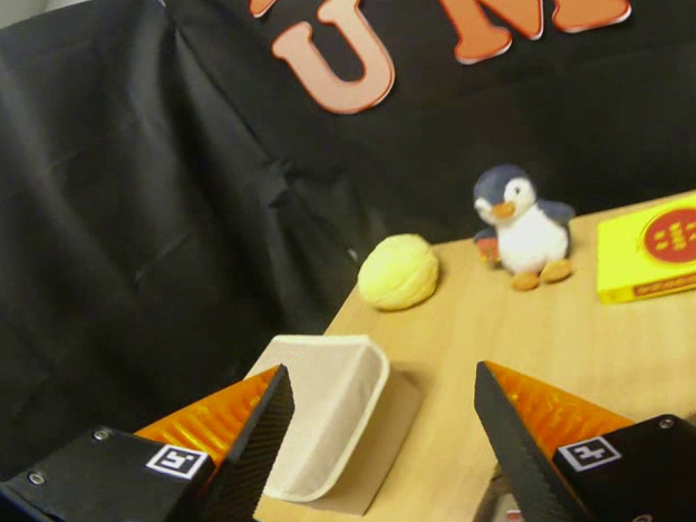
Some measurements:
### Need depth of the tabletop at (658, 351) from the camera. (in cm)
34.5 centimeters.

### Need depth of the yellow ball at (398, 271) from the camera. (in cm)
68.4 centimeters.

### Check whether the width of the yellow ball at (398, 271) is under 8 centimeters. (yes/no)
No.

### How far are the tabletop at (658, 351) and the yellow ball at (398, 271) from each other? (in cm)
48.0 centimeters.

